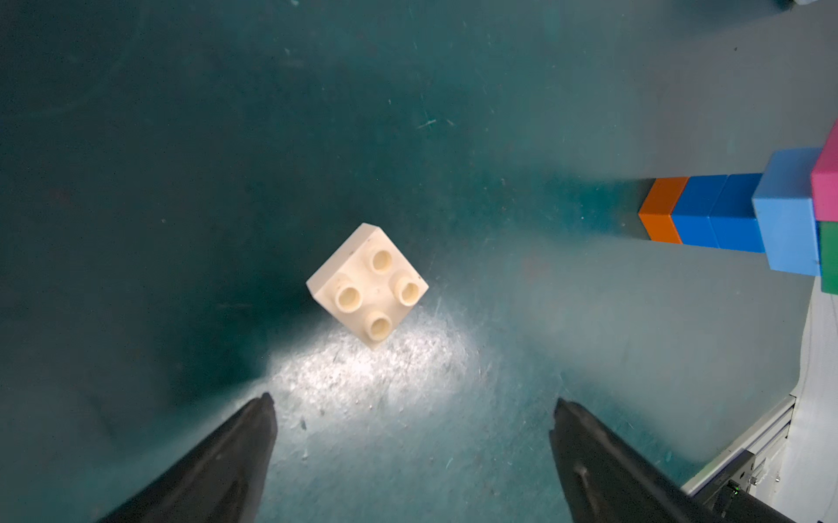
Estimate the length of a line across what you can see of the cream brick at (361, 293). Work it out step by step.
Real size ≈ 3.1 cm
Endpoints: (337, 319), (401, 252)
Apparent size = √((401 - 337)² + (319 - 252)²) = 93 px
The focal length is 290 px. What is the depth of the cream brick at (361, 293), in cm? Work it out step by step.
Distance from the camera = focal length × real size / apparent size = 290 × 3.1 / 93 = 9.7 cm
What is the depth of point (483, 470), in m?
0.171
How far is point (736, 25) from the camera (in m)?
0.225
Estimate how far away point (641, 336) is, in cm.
22.9
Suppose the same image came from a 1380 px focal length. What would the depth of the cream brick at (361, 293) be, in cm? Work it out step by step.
Distance from the camera = focal length × real size / apparent size = 1380 × 3.1 / 93 = 46.0 cm
